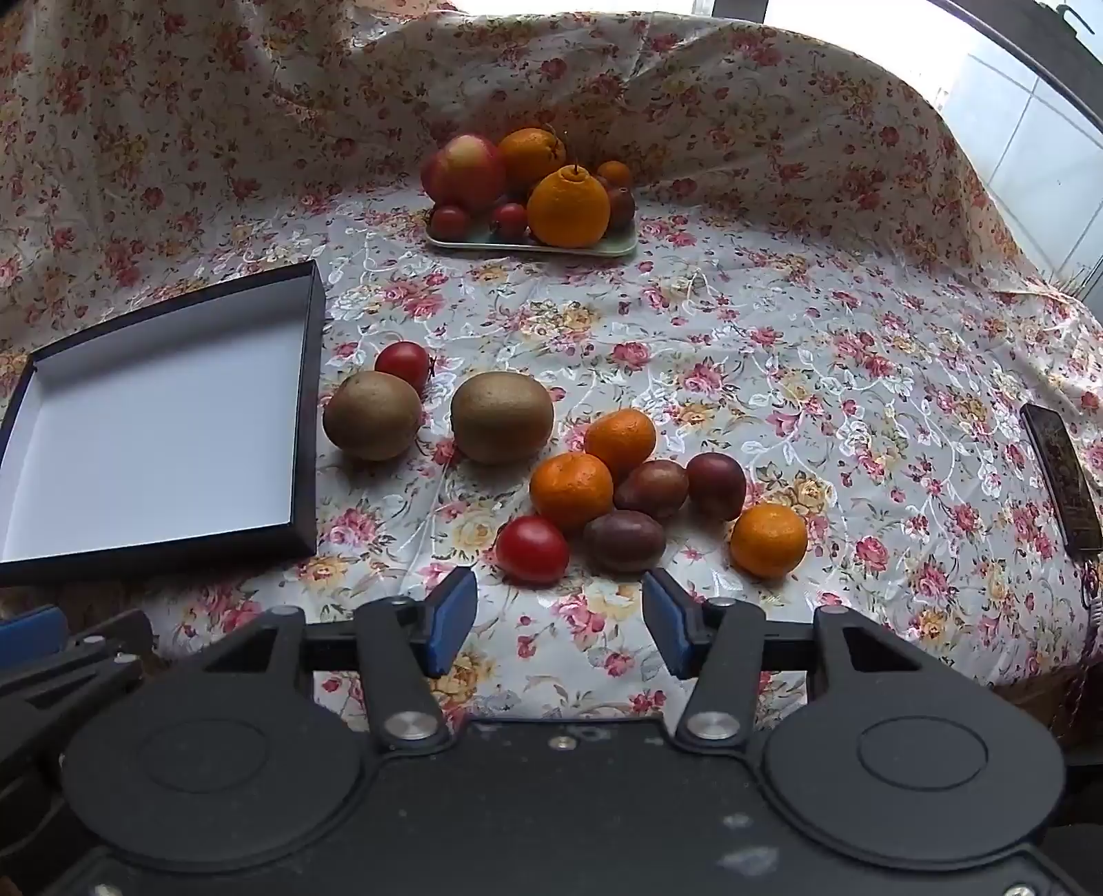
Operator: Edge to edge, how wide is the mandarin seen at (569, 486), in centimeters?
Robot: approx. 4.2cm
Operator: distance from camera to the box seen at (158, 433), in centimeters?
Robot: approx. 28.1cm
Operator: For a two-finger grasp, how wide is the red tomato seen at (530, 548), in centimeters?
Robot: approx. 3.6cm
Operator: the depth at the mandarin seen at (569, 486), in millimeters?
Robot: approx. 256mm
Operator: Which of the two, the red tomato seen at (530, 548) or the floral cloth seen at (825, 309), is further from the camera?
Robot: the floral cloth
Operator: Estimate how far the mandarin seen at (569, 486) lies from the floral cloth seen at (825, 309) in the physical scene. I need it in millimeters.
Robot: approx. 303mm
